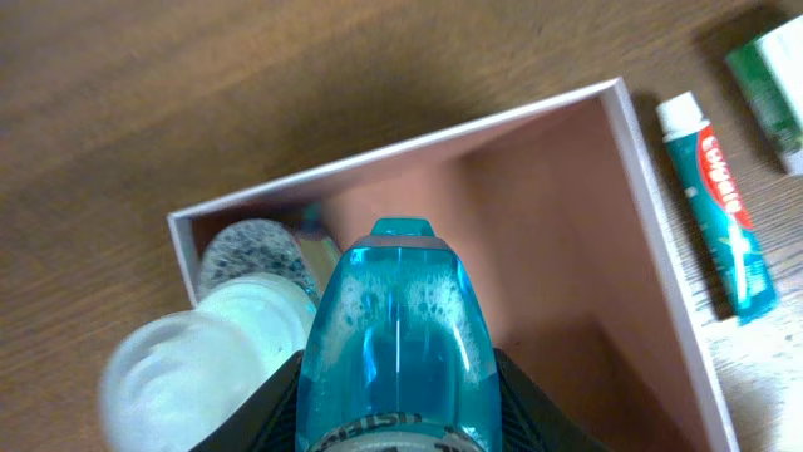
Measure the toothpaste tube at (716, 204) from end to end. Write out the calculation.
Real span ≈ 14.2 cm
Edges: (673, 98), (762, 314)
Span in pixels = √((762 - 673)² + (314 - 98)²) = 234 px
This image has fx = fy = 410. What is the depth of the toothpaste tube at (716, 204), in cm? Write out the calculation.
Distance from the camera = focal length · real span / span in pixels = 410 · 14.2 / 234 = 24.9 cm
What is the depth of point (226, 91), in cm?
25.7
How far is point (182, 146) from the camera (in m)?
0.257
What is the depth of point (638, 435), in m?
0.250
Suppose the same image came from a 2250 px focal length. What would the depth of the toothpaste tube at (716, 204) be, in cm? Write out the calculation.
Distance from the camera = focal length · real span / span in pixels = 2250 · 14.2 / 234 = 136.5 cm
